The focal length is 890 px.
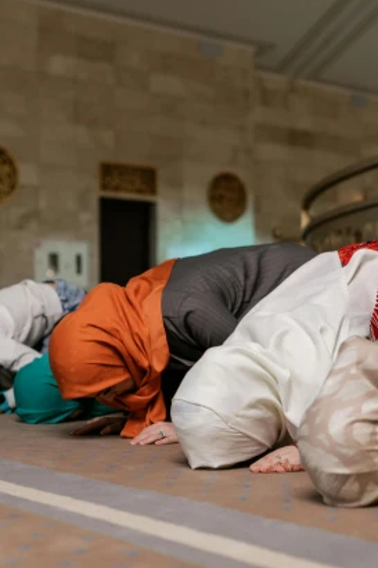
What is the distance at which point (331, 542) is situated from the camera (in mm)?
1254

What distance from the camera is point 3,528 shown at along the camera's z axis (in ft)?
4.57

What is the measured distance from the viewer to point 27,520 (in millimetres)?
1438

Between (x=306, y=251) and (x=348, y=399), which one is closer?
(x=348, y=399)

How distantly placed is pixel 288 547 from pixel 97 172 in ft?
25.6

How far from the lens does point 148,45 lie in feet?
30.2

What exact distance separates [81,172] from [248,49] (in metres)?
2.45

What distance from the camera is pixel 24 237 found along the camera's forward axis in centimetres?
832

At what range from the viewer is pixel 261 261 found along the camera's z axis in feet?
7.98

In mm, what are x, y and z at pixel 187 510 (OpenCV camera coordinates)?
(-3, 382, 1477)

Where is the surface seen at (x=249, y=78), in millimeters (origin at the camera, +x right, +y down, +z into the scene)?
(668, -2226, 9820)

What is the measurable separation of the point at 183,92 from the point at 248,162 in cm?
104

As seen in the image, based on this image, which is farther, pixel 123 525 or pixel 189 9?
pixel 189 9

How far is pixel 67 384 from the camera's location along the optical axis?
7.63ft

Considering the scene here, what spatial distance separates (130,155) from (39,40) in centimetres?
136

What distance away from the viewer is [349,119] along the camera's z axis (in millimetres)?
10929

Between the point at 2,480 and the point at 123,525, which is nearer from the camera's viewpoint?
the point at 123,525

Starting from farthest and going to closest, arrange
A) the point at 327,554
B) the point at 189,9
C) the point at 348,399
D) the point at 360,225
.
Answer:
the point at 189,9, the point at 360,225, the point at 348,399, the point at 327,554

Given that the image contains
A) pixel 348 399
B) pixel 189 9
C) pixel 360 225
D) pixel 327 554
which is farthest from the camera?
pixel 189 9

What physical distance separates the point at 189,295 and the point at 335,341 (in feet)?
1.69

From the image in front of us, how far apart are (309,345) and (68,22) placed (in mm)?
7526

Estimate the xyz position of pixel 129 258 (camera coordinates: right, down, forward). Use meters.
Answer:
(-0.61, -0.26, 9.19)

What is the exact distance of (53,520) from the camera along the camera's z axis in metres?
1.43
